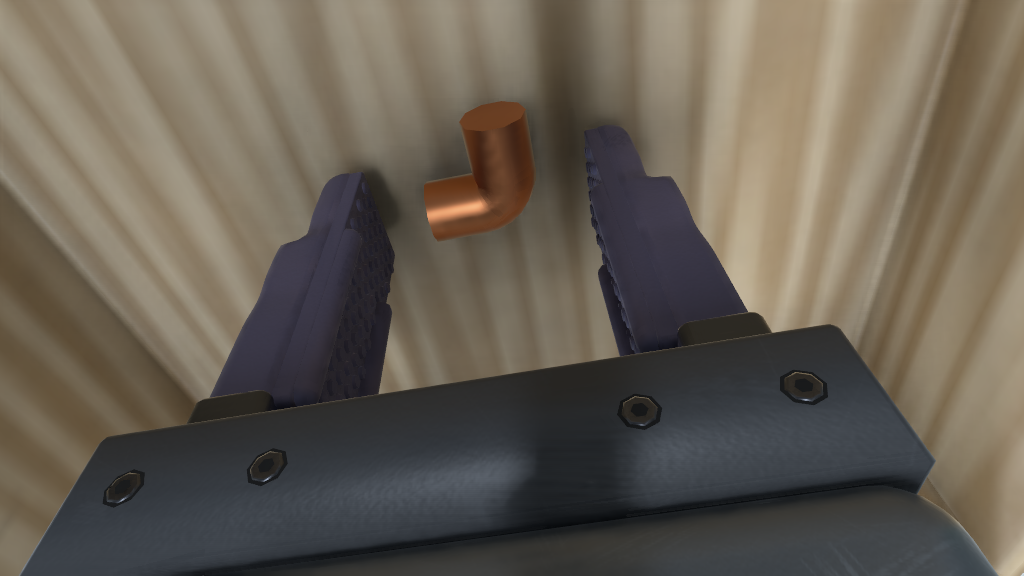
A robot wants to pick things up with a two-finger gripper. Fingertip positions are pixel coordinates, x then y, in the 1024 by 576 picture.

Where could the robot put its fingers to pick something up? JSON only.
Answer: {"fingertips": [[382, 166], [573, 164]]}

